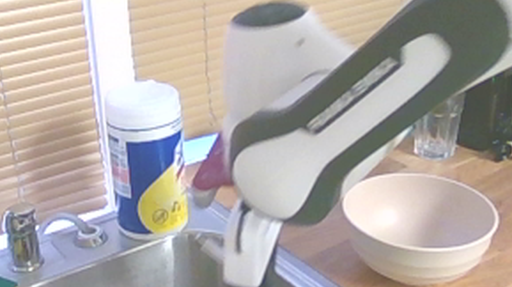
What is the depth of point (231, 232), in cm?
67.0
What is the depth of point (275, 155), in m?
0.537
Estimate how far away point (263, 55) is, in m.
0.615
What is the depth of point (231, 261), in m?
0.680
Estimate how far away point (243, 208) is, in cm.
66.0
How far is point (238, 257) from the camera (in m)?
0.676
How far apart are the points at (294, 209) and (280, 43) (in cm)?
15.1
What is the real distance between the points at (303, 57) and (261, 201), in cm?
13.7
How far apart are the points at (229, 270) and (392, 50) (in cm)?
30.9
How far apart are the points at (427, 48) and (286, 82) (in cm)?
19.1
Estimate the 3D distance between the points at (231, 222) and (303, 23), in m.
0.199
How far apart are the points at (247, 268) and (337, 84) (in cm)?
25.2
